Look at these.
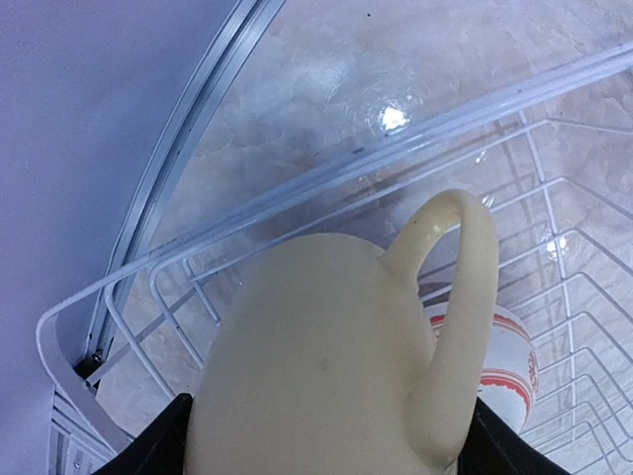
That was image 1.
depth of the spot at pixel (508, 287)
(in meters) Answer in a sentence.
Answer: The spot at pixel (508, 287) sits 0.195 m from the camera.
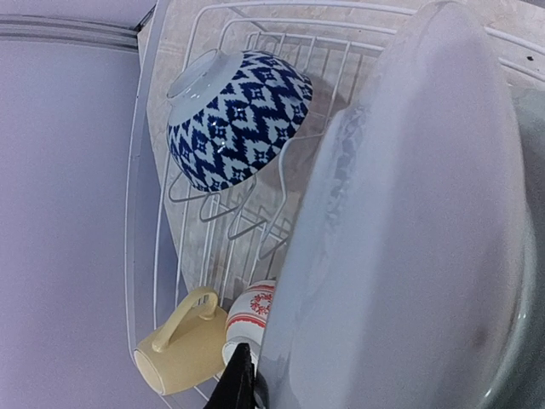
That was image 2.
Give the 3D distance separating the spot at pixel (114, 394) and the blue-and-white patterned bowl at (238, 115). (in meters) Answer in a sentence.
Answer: The 3D distance between the spot at pixel (114, 394) and the blue-and-white patterned bowl at (238, 115) comes to 0.402 m.
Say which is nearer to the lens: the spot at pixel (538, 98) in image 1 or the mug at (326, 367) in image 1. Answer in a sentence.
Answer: Of the spot at pixel (538, 98) in image 1 and the mug at (326, 367) in image 1, the lower depth value goes to the mug at (326, 367) in image 1.
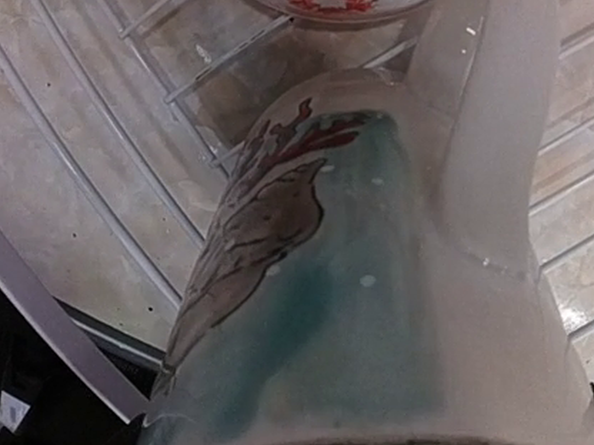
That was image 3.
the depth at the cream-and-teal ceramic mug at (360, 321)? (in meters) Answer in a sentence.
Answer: The scene depth at the cream-and-teal ceramic mug at (360, 321) is 0.060 m.
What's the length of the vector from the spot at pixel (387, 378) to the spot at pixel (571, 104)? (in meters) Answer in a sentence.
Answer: A string stretched from the spot at pixel (387, 378) to the spot at pixel (571, 104) would measure 0.178 m.
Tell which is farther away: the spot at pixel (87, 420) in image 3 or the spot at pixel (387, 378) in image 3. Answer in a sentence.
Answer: Of the spot at pixel (87, 420) in image 3 and the spot at pixel (387, 378) in image 3, the one sitting further away is the spot at pixel (87, 420) in image 3.
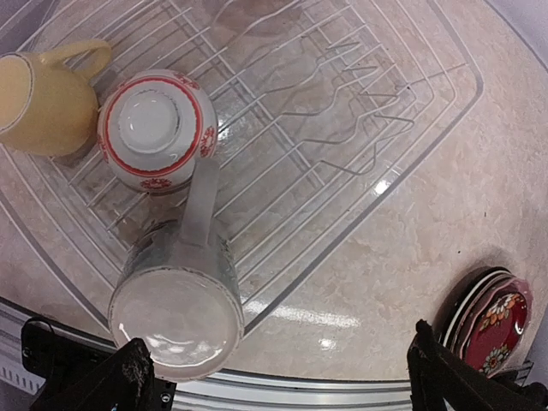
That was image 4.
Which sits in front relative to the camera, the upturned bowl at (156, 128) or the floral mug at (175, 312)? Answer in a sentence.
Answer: Between the floral mug at (175, 312) and the upturned bowl at (156, 128), the nearer to the camera turns out to be the floral mug.
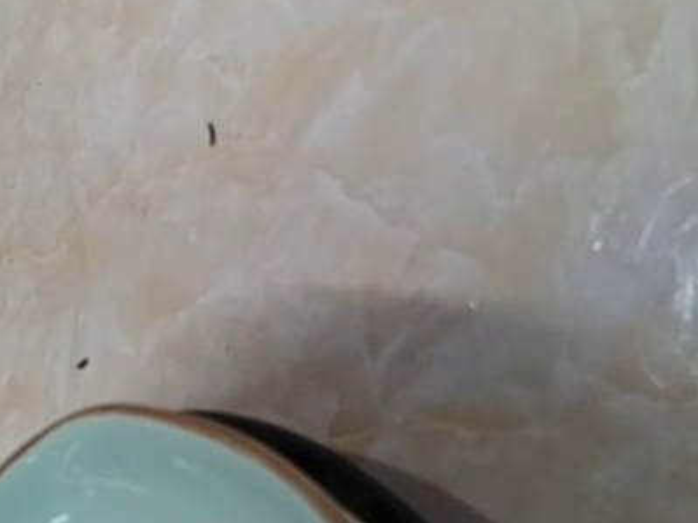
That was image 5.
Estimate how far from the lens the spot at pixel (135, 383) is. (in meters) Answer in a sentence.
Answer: Relative to the camera, the spot at pixel (135, 383) sits at a depth of 0.250 m.
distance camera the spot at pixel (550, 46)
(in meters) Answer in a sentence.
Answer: The distance between the lens and the spot at pixel (550, 46) is 0.185 m.
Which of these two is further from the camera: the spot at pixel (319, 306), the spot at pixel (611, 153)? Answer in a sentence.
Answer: Between the spot at pixel (319, 306) and the spot at pixel (611, 153), the object deeper in the scene is the spot at pixel (319, 306).
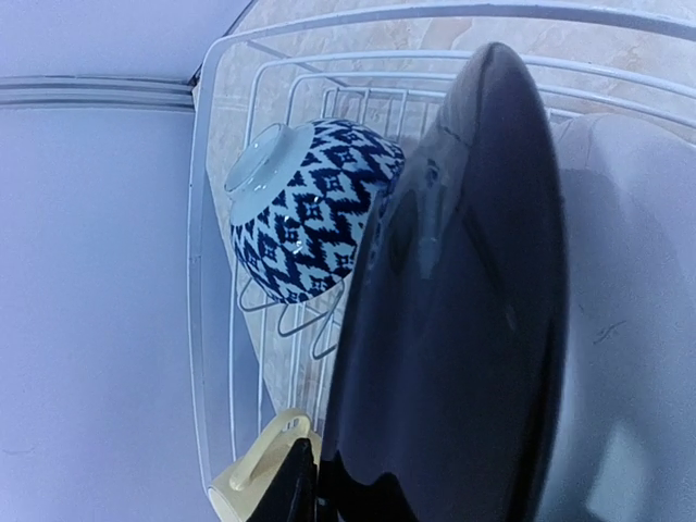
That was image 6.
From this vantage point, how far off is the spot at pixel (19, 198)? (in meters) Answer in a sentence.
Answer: The image puts the spot at pixel (19, 198) at a depth of 0.313 m.
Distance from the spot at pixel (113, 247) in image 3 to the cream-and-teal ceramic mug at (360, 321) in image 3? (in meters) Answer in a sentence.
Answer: The distance from the cream-and-teal ceramic mug at (360, 321) in image 3 to the spot at pixel (113, 247) in image 3 is 0.196 m.
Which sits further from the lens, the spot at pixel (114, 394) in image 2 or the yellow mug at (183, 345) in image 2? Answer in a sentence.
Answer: Of the yellow mug at (183, 345) in image 2 and the spot at pixel (114, 394) in image 2, the more distant from the viewpoint is the spot at pixel (114, 394) in image 2.
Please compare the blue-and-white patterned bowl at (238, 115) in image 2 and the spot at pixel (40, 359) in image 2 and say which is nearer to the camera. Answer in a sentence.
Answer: Of the blue-and-white patterned bowl at (238, 115) in image 2 and the spot at pixel (40, 359) in image 2, nearest the camera position is the blue-and-white patterned bowl at (238, 115) in image 2.
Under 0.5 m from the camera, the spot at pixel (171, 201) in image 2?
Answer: yes
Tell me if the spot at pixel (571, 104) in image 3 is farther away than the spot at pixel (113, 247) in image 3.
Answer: no
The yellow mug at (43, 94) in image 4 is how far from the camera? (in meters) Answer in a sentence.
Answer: The distance between the lens and the yellow mug at (43, 94) in image 4 is 0.151 m.
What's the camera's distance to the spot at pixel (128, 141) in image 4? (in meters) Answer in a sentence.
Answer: Looking through the camera, the spot at pixel (128, 141) in image 4 is about 0.199 m away.
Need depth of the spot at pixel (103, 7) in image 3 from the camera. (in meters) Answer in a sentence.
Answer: From where the picture was taken, the spot at pixel (103, 7) in image 3 is about 0.185 m away.
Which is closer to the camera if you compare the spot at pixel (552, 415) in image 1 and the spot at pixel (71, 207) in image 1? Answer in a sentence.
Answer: Of the spot at pixel (552, 415) in image 1 and the spot at pixel (71, 207) in image 1, the shallower in depth is the spot at pixel (71, 207) in image 1.
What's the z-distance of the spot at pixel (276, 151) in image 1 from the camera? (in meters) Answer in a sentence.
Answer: The range from the camera to the spot at pixel (276, 151) in image 1 is 0.183 m.
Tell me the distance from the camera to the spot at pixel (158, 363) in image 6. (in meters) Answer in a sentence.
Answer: The spot at pixel (158, 363) in image 6 is at a depth of 0.384 m.
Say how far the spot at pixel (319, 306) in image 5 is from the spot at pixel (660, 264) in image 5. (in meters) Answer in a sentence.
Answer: The straight-line distance between the spot at pixel (319, 306) in image 5 and the spot at pixel (660, 264) in image 5 is 0.083 m.
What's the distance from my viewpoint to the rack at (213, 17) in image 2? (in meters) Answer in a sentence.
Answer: From where the picture was taken, the rack at (213, 17) in image 2 is about 0.309 m away.
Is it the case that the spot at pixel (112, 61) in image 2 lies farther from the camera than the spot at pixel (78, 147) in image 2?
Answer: yes
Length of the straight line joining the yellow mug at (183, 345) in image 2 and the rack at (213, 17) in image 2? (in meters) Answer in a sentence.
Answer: A string stretched from the yellow mug at (183, 345) in image 2 to the rack at (213, 17) in image 2 would measure 0.366 m.
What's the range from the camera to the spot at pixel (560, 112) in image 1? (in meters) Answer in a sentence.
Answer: The spot at pixel (560, 112) in image 1 appears at a camera distance of 0.163 m.
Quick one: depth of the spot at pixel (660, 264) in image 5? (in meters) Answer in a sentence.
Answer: The camera is separated from the spot at pixel (660, 264) in image 5 by 0.161 m.
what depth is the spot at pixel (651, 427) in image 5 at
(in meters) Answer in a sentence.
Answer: The scene depth at the spot at pixel (651, 427) in image 5 is 0.156 m.
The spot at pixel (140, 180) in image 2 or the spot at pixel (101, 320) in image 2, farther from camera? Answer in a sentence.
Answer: Of the two, the spot at pixel (140, 180) in image 2 and the spot at pixel (101, 320) in image 2, the farther is the spot at pixel (140, 180) in image 2.
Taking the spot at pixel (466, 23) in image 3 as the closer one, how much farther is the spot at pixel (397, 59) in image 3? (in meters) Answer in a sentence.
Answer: The front-to-back separation from the spot at pixel (466, 23) in image 3 back to the spot at pixel (397, 59) in image 3 is 0.059 m.
